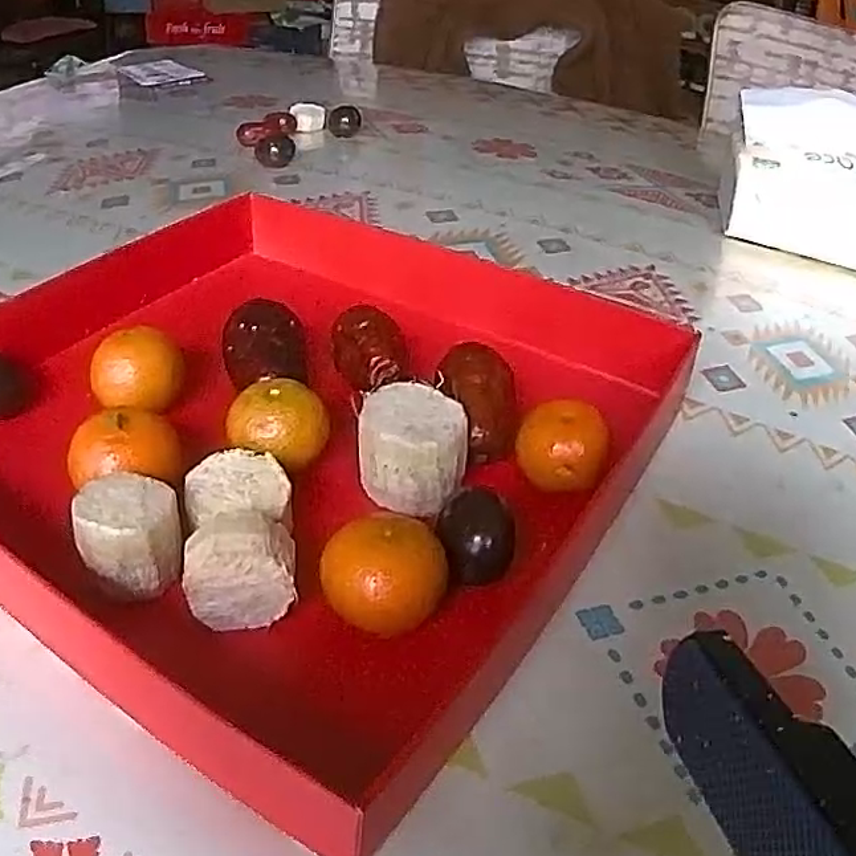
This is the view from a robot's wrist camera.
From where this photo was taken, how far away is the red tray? It's about 0.193 meters away.
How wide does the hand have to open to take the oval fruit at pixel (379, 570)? Roughly 0.033 meters.
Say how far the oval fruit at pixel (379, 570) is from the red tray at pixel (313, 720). It comes to 0.042 meters.
